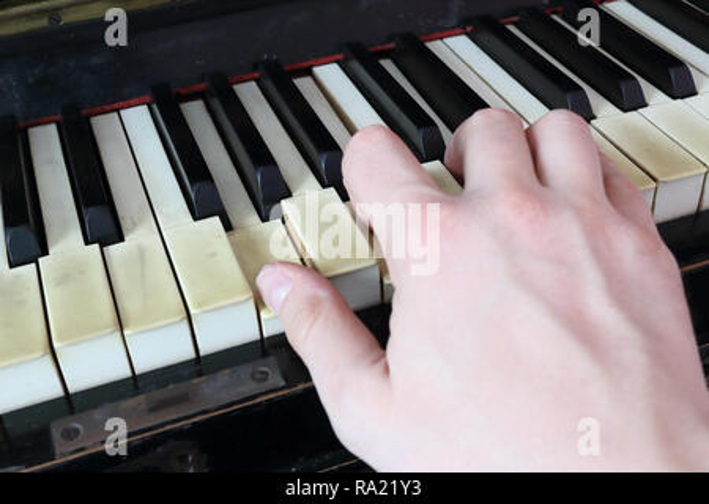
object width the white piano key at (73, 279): 0.020 m.
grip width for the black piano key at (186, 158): 0.012 m.
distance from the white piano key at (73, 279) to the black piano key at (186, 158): 0.077 m.
